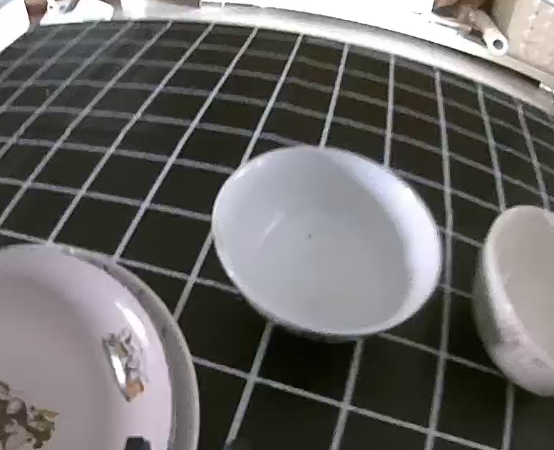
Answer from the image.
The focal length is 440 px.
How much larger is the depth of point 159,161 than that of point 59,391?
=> approximately 13.6 centimetres
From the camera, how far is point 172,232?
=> approximately 27.3 centimetres
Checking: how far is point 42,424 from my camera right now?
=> approximately 16.6 centimetres
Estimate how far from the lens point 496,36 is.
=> approximately 142.7 centimetres
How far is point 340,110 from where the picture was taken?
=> approximately 38.0 centimetres
